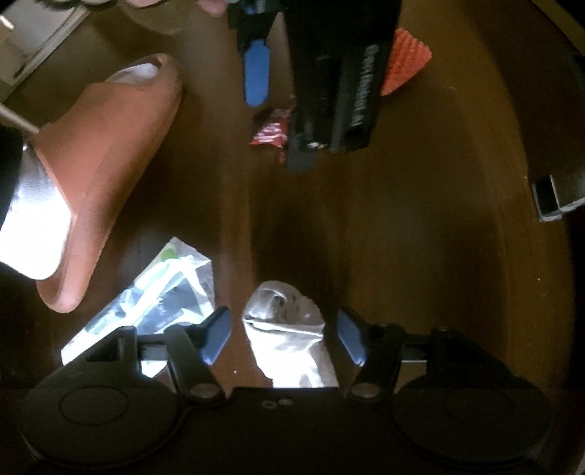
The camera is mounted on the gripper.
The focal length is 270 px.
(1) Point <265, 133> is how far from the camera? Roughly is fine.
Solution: Looks like 0.18 m.
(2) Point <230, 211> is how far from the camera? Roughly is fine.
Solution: Looks like 0.19 m.
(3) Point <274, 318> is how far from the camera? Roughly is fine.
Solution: Looks like 0.13 m.
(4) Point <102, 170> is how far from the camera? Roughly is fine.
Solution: Looks like 0.16 m.
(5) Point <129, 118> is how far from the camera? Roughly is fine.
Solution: Looks like 0.16 m.
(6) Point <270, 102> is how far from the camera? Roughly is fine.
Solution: Looks like 0.19 m.
